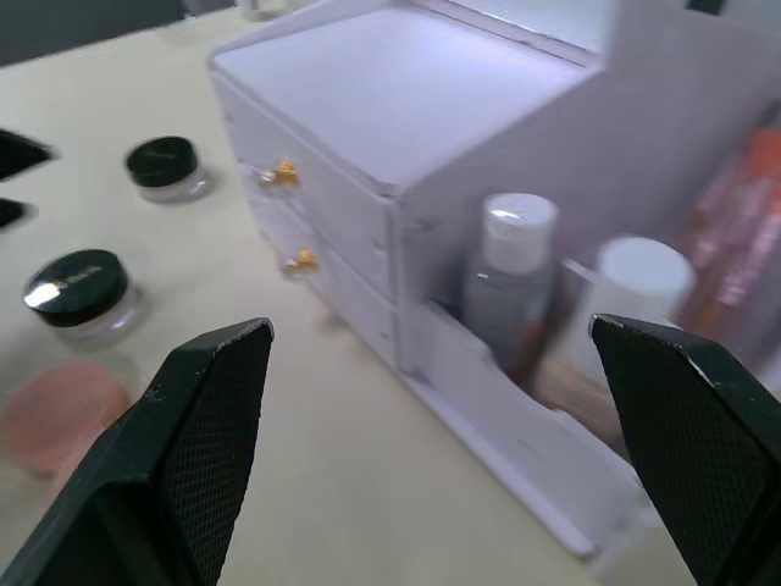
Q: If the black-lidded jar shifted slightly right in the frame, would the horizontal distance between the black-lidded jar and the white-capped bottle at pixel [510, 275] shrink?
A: yes
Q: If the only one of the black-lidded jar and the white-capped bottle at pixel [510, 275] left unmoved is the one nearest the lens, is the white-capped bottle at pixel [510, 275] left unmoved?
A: yes
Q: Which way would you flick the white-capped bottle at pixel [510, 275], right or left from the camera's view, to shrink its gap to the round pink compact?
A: left
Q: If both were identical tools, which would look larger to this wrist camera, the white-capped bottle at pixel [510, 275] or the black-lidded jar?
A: the white-capped bottle
